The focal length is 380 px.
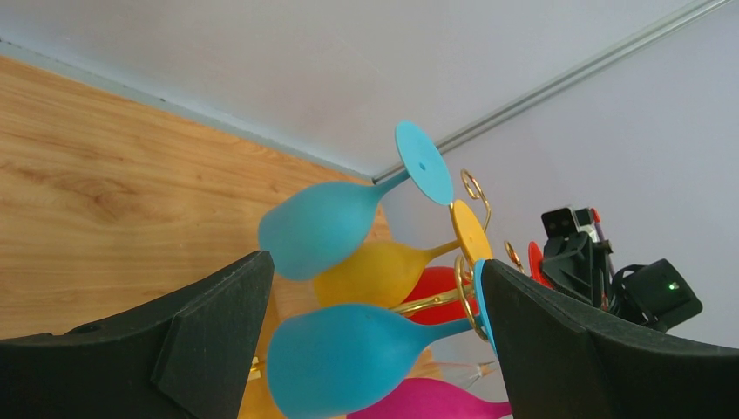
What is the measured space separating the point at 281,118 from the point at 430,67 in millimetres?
287

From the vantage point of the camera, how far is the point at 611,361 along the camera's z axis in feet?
0.215

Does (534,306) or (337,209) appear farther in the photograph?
(337,209)

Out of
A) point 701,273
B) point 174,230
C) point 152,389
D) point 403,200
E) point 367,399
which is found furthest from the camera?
point 403,200

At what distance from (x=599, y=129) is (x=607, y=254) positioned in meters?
0.479

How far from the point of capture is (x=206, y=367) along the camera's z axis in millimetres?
94

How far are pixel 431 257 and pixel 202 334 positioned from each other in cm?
29.7

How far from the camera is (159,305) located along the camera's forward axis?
0.090 meters

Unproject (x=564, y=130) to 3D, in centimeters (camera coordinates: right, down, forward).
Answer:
(43.0, -18.9, 85.4)

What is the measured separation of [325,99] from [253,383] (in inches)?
18.60

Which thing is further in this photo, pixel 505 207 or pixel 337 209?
pixel 505 207

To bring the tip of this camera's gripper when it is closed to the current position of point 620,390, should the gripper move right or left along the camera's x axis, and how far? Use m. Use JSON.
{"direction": "right", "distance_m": 0.042}

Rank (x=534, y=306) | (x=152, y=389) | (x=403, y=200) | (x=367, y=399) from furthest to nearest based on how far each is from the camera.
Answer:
(x=403, y=200) → (x=367, y=399) → (x=534, y=306) → (x=152, y=389)

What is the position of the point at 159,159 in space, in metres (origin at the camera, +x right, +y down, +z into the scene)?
(-0.281, -0.070, 0.484)

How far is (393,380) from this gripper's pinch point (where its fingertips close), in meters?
0.145

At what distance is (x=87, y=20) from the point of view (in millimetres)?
412

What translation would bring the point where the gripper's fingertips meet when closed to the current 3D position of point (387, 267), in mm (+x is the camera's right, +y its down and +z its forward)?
(12, 34, 219)

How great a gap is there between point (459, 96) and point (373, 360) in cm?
68.6

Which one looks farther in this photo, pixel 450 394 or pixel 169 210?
pixel 169 210

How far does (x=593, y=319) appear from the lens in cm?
8.3

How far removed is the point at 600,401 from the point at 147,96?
61.6 centimetres

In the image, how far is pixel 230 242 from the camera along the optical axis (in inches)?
20.72

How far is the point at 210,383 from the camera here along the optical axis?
3.78 inches

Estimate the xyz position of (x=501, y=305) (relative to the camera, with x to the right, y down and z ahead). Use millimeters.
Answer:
(41, 30, 123)

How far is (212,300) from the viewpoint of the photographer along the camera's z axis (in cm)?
9.7

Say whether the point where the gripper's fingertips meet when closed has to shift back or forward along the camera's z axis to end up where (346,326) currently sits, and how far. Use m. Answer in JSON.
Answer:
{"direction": "forward", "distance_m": 0.112}

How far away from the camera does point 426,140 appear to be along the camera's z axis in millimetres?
317
